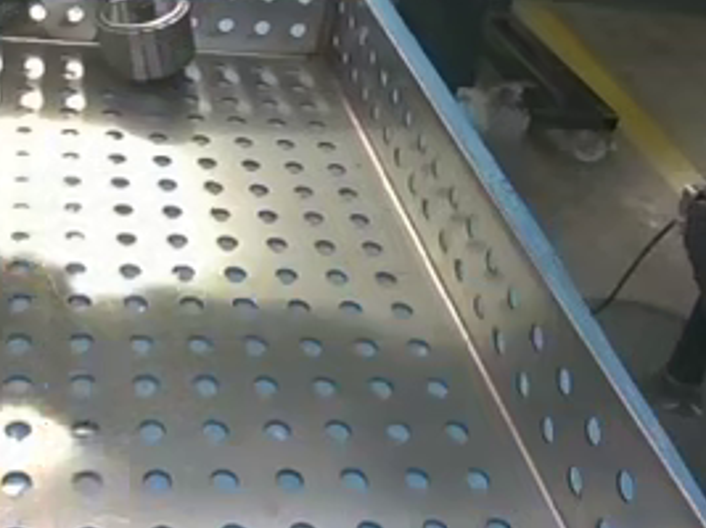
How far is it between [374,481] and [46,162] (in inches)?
5.80

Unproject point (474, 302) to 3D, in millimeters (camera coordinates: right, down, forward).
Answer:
(31, 10, 288)

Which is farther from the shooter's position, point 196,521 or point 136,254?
point 136,254

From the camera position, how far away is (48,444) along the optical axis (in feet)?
0.729

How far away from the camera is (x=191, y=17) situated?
372 mm

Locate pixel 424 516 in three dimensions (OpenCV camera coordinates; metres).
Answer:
(0.014, 0.053, 0.231)

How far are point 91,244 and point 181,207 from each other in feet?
0.109

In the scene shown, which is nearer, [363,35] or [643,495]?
[643,495]

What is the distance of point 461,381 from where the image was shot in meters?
0.271

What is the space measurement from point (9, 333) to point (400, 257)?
0.381 ft

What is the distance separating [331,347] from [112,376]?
0.057 m

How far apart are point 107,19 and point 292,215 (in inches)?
4.47

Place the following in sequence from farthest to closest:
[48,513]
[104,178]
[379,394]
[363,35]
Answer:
1. [363,35]
2. [104,178]
3. [379,394]
4. [48,513]

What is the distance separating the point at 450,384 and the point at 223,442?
64 millimetres

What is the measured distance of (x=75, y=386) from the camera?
9.41 inches

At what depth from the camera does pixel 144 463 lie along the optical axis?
0.734 ft

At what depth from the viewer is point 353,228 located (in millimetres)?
314

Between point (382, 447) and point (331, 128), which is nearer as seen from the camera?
point (382, 447)

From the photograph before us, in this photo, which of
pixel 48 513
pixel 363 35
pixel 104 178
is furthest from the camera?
pixel 363 35

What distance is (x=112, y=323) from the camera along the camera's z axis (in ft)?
0.845

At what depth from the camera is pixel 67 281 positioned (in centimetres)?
26.8

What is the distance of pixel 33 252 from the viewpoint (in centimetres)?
27.5

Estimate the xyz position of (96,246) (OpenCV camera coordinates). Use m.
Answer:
(-0.071, -0.004, 0.282)
